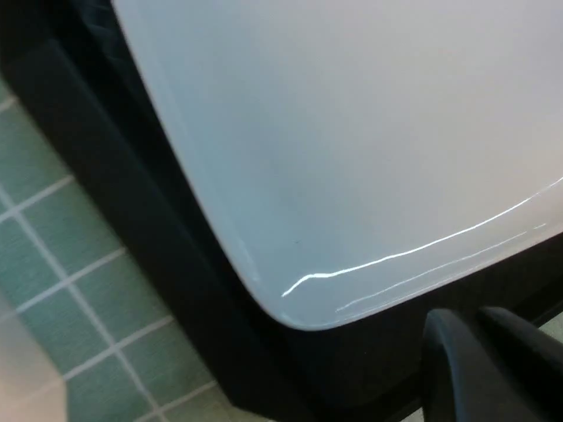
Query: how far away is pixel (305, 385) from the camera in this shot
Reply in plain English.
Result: Approximately 264 millimeters.
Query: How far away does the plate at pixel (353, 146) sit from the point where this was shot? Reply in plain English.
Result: About 253 millimeters from the camera.
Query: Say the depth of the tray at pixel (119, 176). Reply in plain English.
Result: I'd estimate 222 millimeters.
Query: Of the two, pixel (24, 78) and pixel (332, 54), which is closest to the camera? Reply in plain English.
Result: Pixel (24, 78) is closer.
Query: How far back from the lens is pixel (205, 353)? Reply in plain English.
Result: It's roughly 249 millimeters from the lens.
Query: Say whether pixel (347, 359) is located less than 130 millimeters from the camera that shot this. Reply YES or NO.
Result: NO.
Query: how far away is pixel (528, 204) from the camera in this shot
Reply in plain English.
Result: 280 millimeters from the camera.
